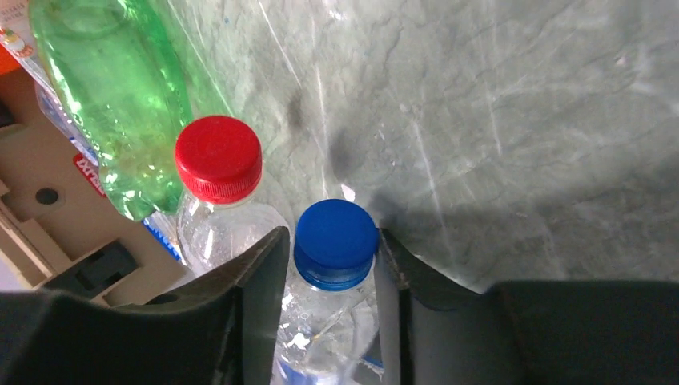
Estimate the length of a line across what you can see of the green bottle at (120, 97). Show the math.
Actual size ≈ 5.8 cm
Edge pixels: (74, 119), (181, 71)
Size in the image = √((181 - 74)² + (119 - 71)²) = 117 px
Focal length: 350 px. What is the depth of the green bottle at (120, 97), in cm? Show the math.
Depth = focal length · actual size / size in the image = 350 · 5.8 / 117 = 17.4 cm
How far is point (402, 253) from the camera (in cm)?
10.8
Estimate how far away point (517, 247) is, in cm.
10.1
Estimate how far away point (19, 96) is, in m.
0.49
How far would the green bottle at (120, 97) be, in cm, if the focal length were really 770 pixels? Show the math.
Depth = focal length · actual size / size in the image = 770 · 5.8 / 117 = 38.2 cm
